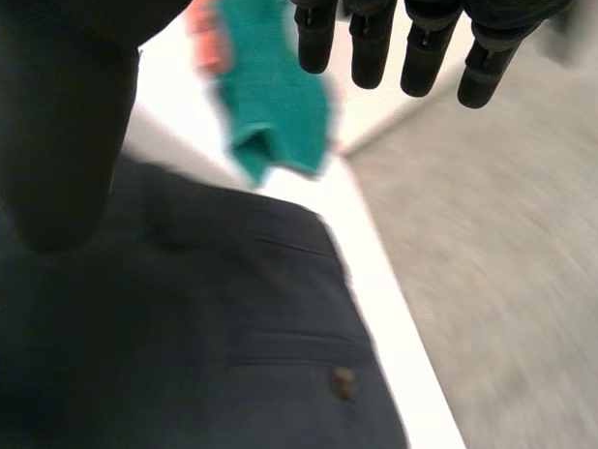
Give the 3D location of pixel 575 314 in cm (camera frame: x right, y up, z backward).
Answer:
(40.0, -13.0, -54.8)

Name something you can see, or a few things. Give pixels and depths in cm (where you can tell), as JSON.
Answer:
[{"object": "teal cloth", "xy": [272, 103], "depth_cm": 50.4}, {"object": "shorts", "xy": [233, 335]}, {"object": "small button", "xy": [342, 382]}]

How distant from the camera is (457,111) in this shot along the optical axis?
80.9 centimetres

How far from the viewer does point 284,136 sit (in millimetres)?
540

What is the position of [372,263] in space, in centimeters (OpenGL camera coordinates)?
(12.7, -6.8, -66.6)

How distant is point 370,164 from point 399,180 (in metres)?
0.097

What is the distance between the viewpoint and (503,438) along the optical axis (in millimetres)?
541

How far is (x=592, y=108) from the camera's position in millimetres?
643

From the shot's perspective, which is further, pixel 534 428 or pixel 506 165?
pixel 506 165

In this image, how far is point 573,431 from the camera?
1.642ft

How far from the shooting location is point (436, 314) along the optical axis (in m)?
0.669

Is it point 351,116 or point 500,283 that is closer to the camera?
point 500,283

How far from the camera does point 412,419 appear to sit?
45.1 centimetres

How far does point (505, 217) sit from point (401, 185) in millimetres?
226

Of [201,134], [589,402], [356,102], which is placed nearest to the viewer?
[201,134]

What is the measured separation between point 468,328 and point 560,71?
20.00 inches

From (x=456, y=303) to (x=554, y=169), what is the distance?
0.921ft

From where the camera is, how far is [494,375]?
0.578 meters
